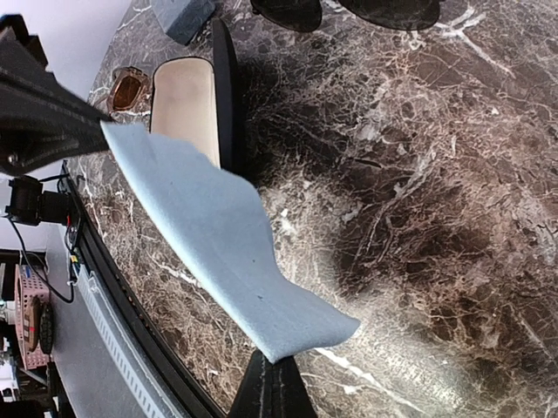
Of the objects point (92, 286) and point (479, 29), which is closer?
point (479, 29)

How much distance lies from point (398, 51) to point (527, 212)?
124mm

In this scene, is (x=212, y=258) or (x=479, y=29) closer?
(x=212, y=258)

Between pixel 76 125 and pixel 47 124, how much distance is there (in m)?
0.014

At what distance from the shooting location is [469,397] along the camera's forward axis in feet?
0.370

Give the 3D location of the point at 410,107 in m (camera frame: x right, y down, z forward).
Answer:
(0.082, -0.060, 0.156)

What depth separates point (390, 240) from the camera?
15.6 centimetres

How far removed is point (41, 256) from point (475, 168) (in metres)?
0.939

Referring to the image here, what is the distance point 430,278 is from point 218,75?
0.181 meters

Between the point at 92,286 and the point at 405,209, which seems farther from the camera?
the point at 92,286

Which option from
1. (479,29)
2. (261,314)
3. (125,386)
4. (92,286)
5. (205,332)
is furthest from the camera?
(92,286)

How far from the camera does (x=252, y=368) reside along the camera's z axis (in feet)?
0.256

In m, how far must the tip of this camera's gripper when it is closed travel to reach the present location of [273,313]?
0.018

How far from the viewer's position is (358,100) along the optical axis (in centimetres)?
17.7

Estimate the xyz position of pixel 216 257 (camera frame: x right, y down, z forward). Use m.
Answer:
(-0.019, 0.016, 0.101)

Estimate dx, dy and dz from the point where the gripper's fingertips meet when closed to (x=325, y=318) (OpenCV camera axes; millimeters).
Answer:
(19, -14, 5)

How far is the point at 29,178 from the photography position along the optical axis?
16.73 inches

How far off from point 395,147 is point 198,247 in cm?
12.4

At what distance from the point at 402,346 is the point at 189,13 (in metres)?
0.369

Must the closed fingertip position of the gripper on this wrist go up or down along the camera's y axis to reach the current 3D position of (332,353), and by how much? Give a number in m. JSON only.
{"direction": "down", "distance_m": 0.037}

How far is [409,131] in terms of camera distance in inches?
6.11

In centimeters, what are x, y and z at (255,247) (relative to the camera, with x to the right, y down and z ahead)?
(-0.6, 1.5, 11.6)

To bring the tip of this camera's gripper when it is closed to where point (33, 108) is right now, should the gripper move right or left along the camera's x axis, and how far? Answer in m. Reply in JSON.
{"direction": "left", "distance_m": 0.105}

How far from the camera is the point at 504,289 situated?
114 millimetres

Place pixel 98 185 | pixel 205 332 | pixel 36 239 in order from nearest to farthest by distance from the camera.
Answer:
pixel 205 332
pixel 98 185
pixel 36 239

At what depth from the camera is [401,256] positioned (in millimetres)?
151

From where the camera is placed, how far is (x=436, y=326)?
133 millimetres
